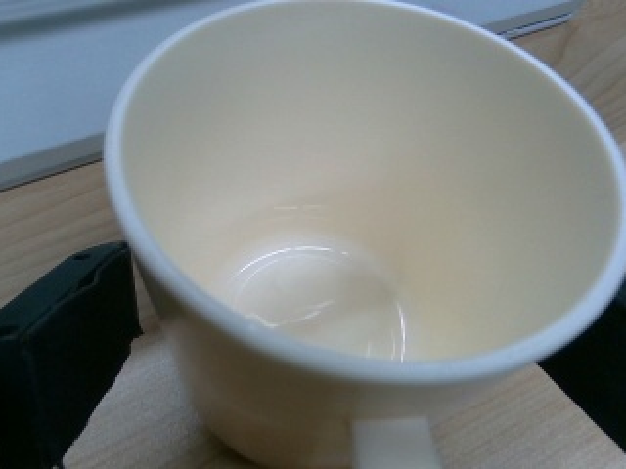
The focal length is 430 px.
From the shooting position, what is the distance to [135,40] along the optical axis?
199 mm

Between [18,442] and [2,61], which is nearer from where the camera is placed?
[18,442]

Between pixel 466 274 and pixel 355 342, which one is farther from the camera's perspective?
pixel 355 342

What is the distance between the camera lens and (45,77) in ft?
0.583

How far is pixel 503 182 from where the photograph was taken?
0.312 ft

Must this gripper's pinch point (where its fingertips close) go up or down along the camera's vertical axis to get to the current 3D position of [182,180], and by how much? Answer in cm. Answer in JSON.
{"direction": "up", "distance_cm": 2.0}

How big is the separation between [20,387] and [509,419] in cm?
13.5

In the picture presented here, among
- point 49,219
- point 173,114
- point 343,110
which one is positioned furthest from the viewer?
point 49,219

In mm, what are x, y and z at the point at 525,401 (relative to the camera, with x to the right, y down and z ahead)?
(68, 54, 141)

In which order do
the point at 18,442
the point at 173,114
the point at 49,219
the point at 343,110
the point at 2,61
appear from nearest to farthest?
the point at 18,442 → the point at 173,114 → the point at 343,110 → the point at 49,219 → the point at 2,61

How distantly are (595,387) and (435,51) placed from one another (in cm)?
7.2

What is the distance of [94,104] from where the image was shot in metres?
0.172

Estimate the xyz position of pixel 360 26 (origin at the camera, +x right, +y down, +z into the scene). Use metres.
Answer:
(0.010, -0.046, 0.095)

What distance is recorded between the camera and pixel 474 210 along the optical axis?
0.102m

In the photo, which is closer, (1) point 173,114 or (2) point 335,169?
(1) point 173,114

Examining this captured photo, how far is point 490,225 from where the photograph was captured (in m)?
0.099

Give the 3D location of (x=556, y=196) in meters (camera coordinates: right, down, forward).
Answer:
(0.046, -0.007, 0.085)

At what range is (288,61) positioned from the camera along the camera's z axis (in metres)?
0.097

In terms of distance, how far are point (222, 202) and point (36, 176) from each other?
0.103 m

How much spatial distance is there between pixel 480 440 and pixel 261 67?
0.124 meters

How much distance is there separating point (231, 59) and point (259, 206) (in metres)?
0.046

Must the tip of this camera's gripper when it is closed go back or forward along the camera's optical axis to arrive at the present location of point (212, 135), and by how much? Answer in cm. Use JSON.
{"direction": "back", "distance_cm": 1.7}

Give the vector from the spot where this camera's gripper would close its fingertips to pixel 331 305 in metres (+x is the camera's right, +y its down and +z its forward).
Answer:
(0.004, 0.015, 0.020)

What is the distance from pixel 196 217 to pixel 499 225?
70 millimetres

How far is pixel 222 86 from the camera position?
0.301 feet

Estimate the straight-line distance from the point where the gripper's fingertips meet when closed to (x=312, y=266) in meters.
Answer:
0.027

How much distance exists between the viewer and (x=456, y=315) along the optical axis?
0.106m
